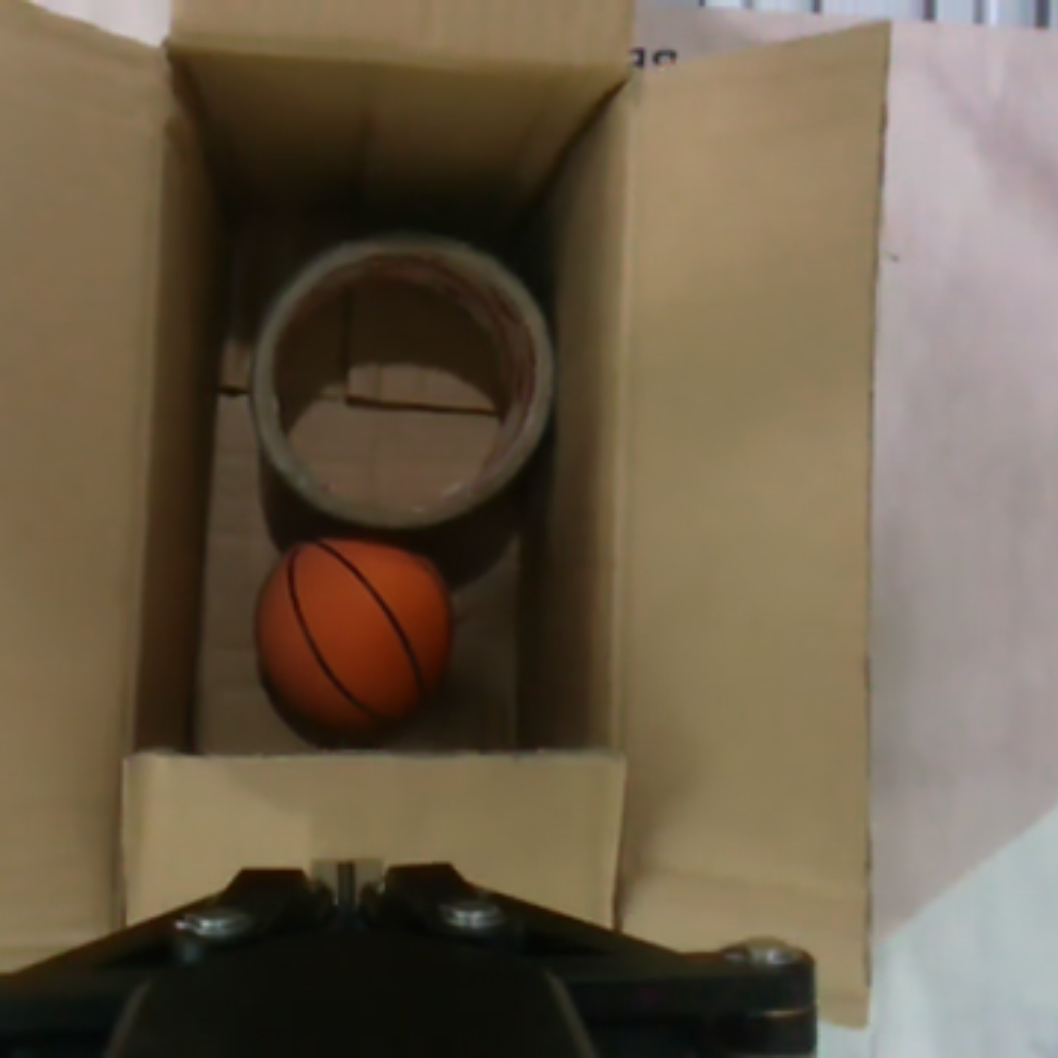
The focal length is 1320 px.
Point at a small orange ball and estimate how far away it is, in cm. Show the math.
Position in the image: (357, 601)
Opposite edges: (257, 642), (451, 642)
Span in pixels = 451 - 257 = 194 px
True span: about 5.7 cm
Distance = focal length * true span / span in pixels = 1320 * 5.7 / 194 = 38.8 cm
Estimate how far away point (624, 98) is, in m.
0.306
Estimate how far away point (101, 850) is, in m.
0.283
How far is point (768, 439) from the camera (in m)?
0.279
